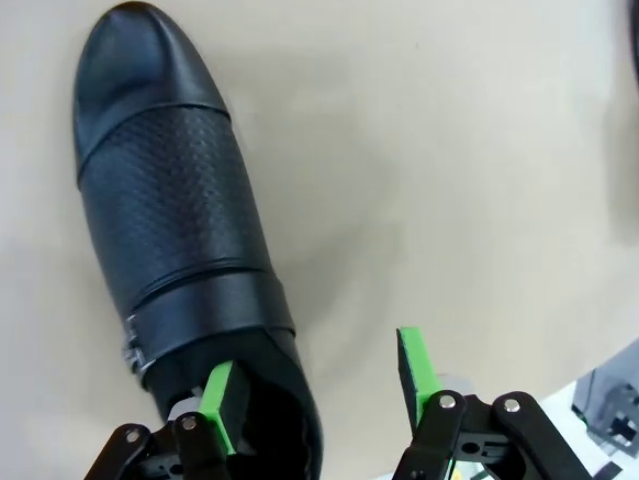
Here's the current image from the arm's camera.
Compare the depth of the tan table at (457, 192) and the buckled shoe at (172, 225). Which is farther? the tan table
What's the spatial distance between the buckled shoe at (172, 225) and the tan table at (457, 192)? approx. 18.1 centimetres
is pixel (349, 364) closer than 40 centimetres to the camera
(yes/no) yes
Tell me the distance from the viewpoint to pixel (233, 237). approx. 15.7 centimetres
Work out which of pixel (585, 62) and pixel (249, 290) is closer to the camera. pixel (249, 290)
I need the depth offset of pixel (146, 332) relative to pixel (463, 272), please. approx. -12.8 centimetres
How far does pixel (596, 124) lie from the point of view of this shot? approx. 26.6 centimetres
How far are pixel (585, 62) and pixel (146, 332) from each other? approx. 35.1 centimetres
